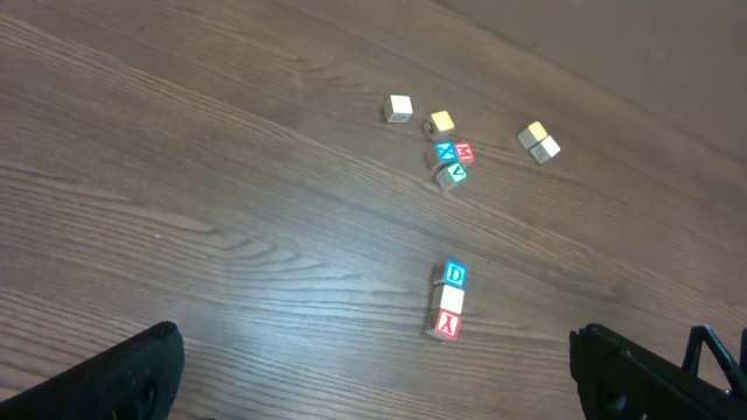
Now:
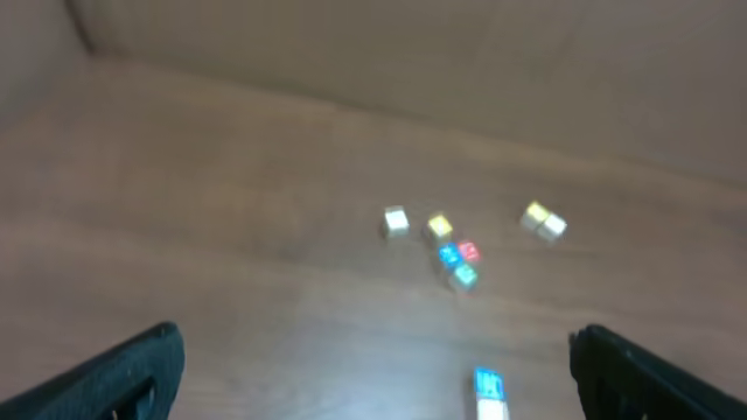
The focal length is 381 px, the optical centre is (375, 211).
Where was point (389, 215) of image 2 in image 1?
[394, 97]
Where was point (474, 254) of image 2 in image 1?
[468, 156]
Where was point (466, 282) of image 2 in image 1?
[455, 181]
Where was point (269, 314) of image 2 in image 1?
[258, 170]
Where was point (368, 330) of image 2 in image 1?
[353, 205]
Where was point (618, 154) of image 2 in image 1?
[628, 93]
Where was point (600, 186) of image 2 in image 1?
[602, 120]
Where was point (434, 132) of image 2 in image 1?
[456, 22]
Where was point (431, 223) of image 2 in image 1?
[434, 116]
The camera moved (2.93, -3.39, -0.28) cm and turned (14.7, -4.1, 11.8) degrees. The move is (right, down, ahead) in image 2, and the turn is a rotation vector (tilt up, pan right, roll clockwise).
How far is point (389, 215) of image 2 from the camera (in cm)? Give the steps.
Match in image 1: (394, 97)
Lens distortion: small
Corrected for the turn = (394, 97) rotated by (-14.7, 4.1, -11.8) degrees = (407, 193)
Parallax in y = 193 − 215 = -22 px
Pixels from centre = 193 − 211 = -18 px
Depth = (focal length × move down − pixels from centre × move ahead) ÷ parallax = (381 × (-3.39) − (-18) × (-0.28)) ÷ (-22) = (-1291.59 − 5.04) ÷ (-22) = -1296.63 ÷ (-22) = 58.9 cm
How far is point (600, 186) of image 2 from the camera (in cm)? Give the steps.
Match in image 1: (602, 120)
Lens distortion: small
Corrected for the turn = (602, 120) rotated by (-14.7, 4.1, -11.8) degrees = (616, 170)
Parallax in x = 616 − 600 = 16 px
Pixels from centre = 616 − 375 = 241 px
Depth = (focal length × move right − pixels from centre × move ahead) ÷ parallax = (381 × 2.93 − 241 × (-0.28)) ÷ 16 = (1116.33 − (-67.48)) ÷ 16 = 1183.81 ÷ 16 = 74.0 cm
